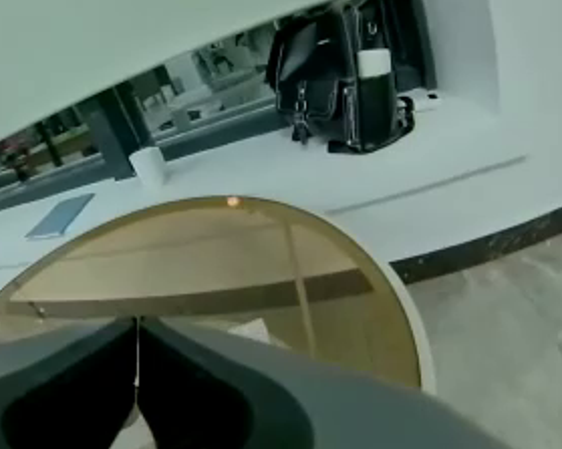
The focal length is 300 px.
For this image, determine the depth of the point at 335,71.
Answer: I'd say 60.1cm.
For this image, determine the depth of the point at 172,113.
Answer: I'd say 102.9cm.
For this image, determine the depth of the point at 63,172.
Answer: I'd say 101.4cm.
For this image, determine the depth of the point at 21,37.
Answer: I'd say 51.1cm.
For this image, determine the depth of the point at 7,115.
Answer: I'd say 62.8cm.
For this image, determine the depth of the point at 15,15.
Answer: I'd say 47.1cm.
